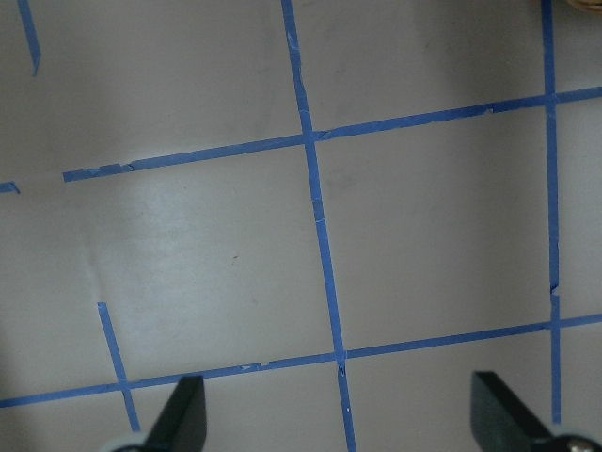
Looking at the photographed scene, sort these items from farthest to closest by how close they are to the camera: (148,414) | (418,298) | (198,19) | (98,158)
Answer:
(148,414), (418,298), (98,158), (198,19)

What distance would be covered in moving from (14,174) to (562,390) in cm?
63.3

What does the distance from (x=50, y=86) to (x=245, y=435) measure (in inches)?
16.77

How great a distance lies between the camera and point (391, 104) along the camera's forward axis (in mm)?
421

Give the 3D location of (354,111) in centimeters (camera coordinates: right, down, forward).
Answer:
(4.9, -11.1, 42.3)

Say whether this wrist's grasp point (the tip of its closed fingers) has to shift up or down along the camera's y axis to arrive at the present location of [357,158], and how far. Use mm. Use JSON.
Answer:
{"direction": "up", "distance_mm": 124}

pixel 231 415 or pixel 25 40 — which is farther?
pixel 231 415

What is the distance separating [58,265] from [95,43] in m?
0.226

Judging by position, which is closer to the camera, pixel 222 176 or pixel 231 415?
pixel 222 176

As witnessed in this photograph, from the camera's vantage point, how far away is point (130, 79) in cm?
41.6

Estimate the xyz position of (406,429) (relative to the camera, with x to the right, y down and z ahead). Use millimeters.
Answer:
(120, 236, 506)

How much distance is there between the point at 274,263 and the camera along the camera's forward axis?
18.07 inches

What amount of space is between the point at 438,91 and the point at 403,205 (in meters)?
0.114

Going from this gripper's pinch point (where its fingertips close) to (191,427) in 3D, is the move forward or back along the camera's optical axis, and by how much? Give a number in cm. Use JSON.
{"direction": "back", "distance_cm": 3.1}

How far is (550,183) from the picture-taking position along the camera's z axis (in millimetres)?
440

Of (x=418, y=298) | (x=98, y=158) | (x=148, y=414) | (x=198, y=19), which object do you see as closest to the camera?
(x=198, y=19)

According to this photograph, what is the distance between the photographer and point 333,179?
438 millimetres

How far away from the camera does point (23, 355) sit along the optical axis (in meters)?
0.484

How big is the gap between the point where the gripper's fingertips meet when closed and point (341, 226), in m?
0.297

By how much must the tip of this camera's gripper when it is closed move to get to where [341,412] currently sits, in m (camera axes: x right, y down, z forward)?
(0.033, 0.156, 0.341)

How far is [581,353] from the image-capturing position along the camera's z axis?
1.588ft

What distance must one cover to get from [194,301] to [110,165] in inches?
6.44

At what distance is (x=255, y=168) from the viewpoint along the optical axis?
17.15 inches

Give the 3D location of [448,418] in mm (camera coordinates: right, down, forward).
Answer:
(167, 222, 503)

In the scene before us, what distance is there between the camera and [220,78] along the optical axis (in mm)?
416

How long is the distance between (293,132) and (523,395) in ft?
1.284

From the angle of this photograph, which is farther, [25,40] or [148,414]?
[148,414]
